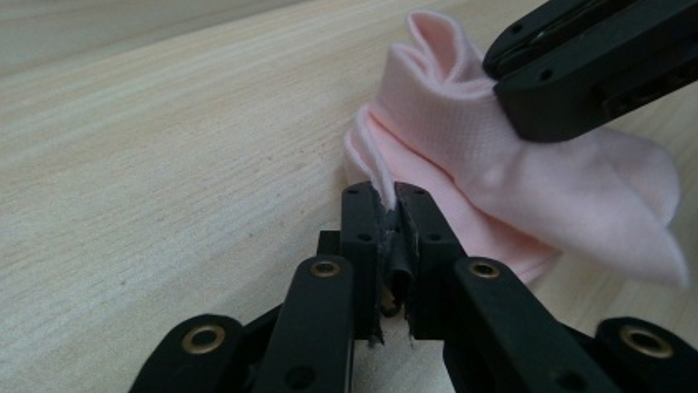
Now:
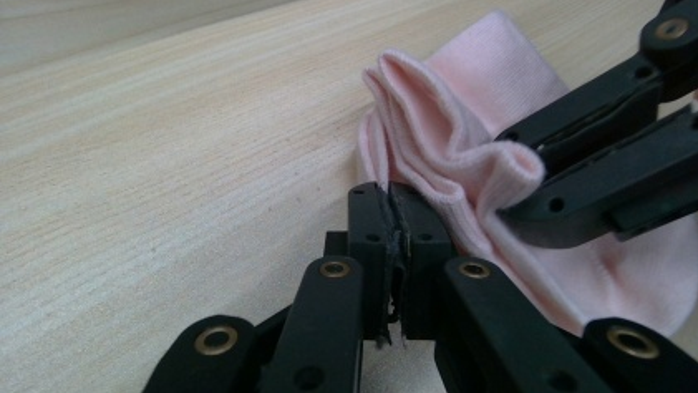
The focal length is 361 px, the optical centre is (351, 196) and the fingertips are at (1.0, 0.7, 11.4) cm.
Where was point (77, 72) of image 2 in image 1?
[41, 85]
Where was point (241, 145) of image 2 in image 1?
[219, 165]
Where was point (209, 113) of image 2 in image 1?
[186, 130]
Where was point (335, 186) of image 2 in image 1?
[320, 208]
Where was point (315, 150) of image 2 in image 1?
[299, 169]
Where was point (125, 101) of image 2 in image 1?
[93, 118]
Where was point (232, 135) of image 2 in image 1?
[210, 154]
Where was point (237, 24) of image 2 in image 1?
[217, 32]
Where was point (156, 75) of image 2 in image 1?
[129, 89]
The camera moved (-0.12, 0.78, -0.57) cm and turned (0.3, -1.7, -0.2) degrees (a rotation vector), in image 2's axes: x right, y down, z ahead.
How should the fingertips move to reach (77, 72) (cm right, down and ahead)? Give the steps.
Same point in image 1: (41, 85)
Lens distortion: small
With the camera's turn undone = (41, 85) rotated by (-0.3, 1.7, 0.2) degrees = (60, 89)
Shift in x = 60 − 77 = -17 px
Pixels from centre = 60 − 351 = -291 px
Depth = (focal length × move right − pixels from centre × move ahead) ÷ shift = (361 × (-0.12) − (-291) × (-0.57)) ÷ (-17) = (-43.32 − 165.87) ÷ (-17) = -209.19 ÷ (-17) = 12.3 cm
Right of the camera ≈ -9.5 cm
Down from the camera ≈ -4.3 cm
Offset = (right, down, depth) − fingertips = (-9.5, -4.3, 12.3) − (1.0, 0.7, 11.4) = (-10.5, -5.0, 0.9) cm
Between the fingers? no
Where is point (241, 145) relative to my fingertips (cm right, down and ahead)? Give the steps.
Same point in image 1: (219, 165)
Lens distortion: small
With the camera's turn undone = (219, 165) rotated by (-0.3, 1.7, 0.2) degrees = (231, 167)
Shift in y = 167 − 145 = 22 px
Pixels from centre = 167 − 196 = -29 px
Depth = (focal length × move down − pixels from centre × move ahead) ÷ shift = (361 × 0.78 − (-29) × (-0.57)) ÷ 22 = (281.58 − 16.53) ÷ 22 = 265.05 ÷ 22 = 12.0 cm
Right of the camera = (x − centre x) × depth ÷ focal length = (241 − 351) × 12.0 ÷ 361 = -3.7 cm
Down from the camera = (y − centre y) × depth ÷ focal length = (145 − 196) × 12.0 ÷ 361 = -1.7 cm
Offset = (right, down, depth) − fingertips = (-3.7, -1.7, 12.0) − (1.0, 0.7, 11.4) = (-4.7, -2.4, 0.6) cm
Between the fingers? no
